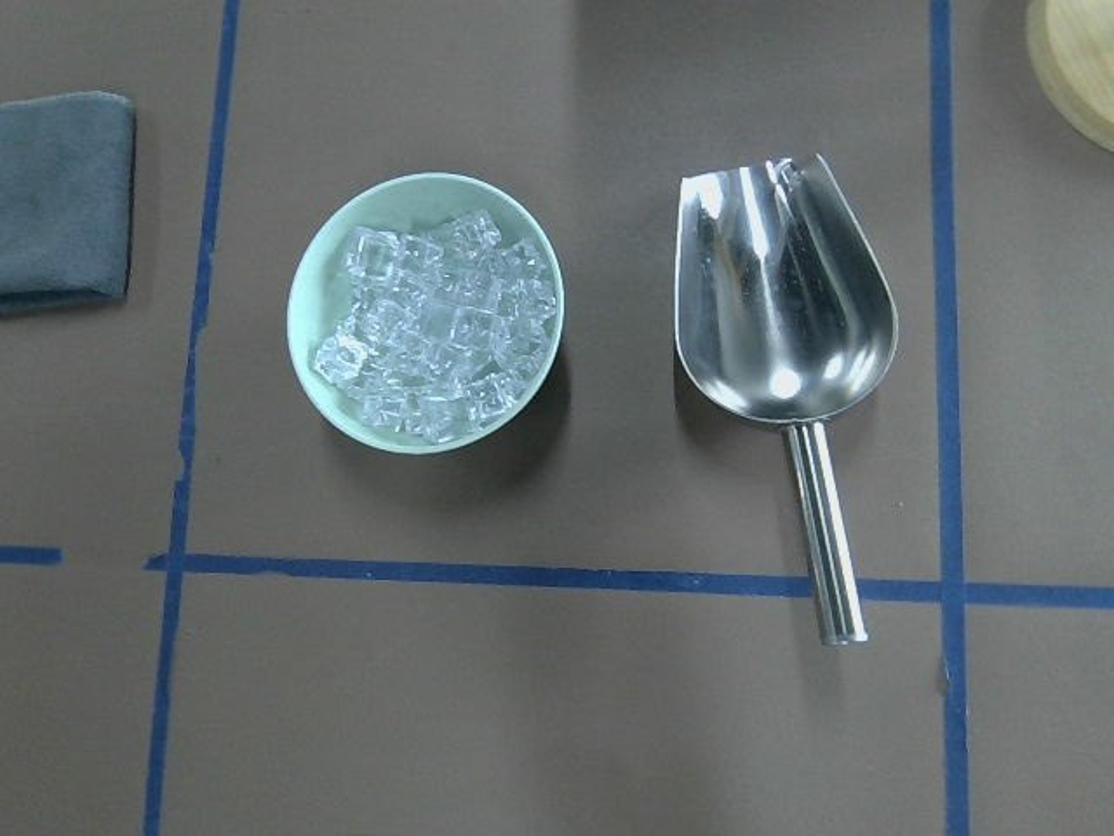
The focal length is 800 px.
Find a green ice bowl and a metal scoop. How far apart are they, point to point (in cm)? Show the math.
Green ice bowl: pixel (415, 201), depth ≈ 39.8 cm
Metal scoop: pixel (787, 317), depth ≈ 38.1 cm
Gap in the image plane ≈ 18.9 cm
Depth gap = 39.8 - 38.1 = 1.7 cm
Straight-line distance = √(gap in the image plane² + depth gap²) = √(18.9² + 1.7²) = 19.0 cm
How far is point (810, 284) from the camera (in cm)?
38.1
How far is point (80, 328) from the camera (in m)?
0.471
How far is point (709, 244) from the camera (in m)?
0.397
